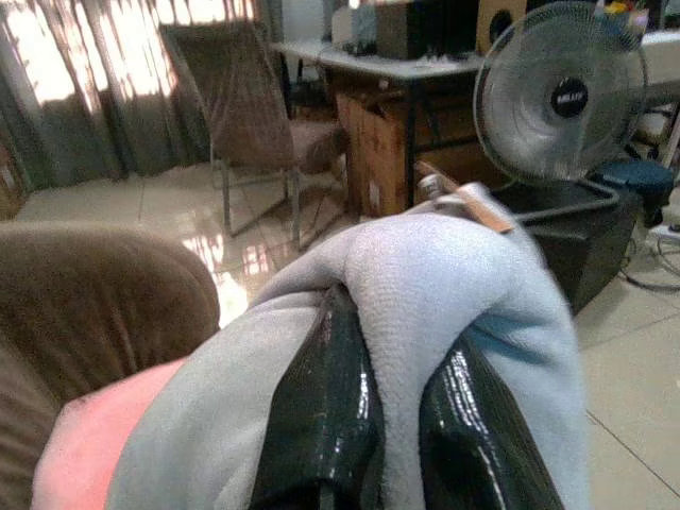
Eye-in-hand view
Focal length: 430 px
- Point (513, 351) vs the spot at (425, 276): how much deeper into the scene is the first?
- 0.021m
- Which one is farther, camera-wise: point (503, 99) or point (56, 330)?
- point (503, 99)
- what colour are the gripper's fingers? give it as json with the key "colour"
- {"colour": "black"}
- If I'm looking through this camera, how far away is point (106, 377)?
- 0.601m
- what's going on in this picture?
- a black gripper is holding a pale grey cloth in a tiled room with a chair, a table with boxes under it, curtains and a fan in the background.
